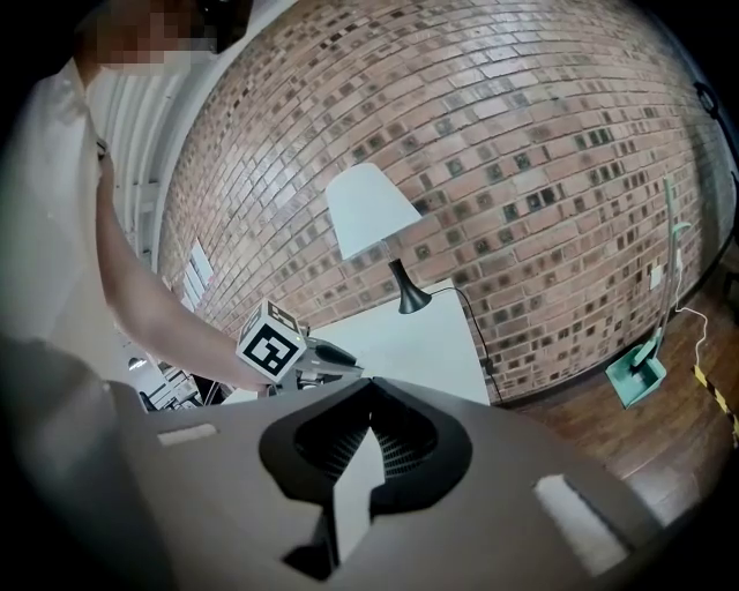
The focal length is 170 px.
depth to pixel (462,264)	49.5 centimeters
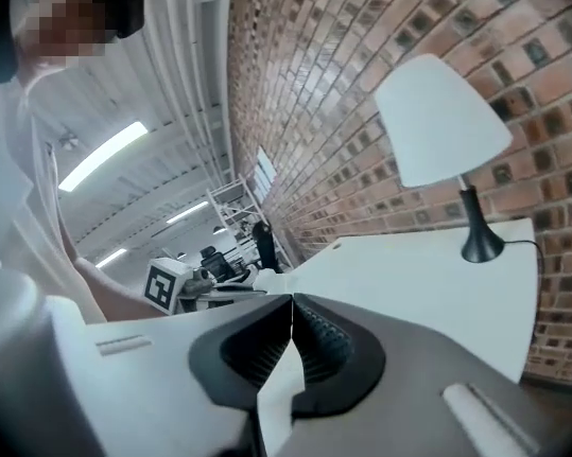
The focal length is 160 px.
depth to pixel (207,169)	304.9 centimeters
